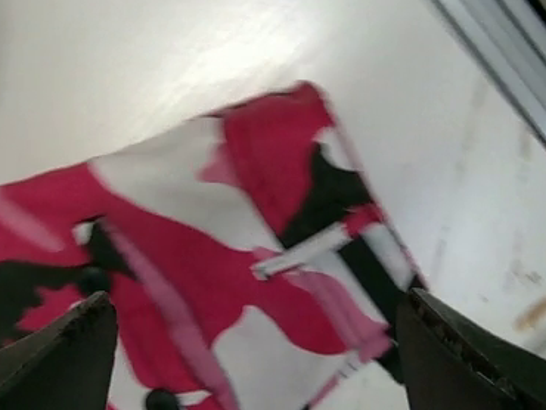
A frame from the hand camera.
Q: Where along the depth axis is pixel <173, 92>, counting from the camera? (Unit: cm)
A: 29.5 centimetres
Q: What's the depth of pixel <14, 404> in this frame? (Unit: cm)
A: 8.8 centimetres
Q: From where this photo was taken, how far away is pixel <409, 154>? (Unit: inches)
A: 12.0 inches
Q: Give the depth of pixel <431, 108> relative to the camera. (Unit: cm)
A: 30.3 centimetres
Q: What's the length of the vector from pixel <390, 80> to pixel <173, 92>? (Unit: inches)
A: 4.2 inches
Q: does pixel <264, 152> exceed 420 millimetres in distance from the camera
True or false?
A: false
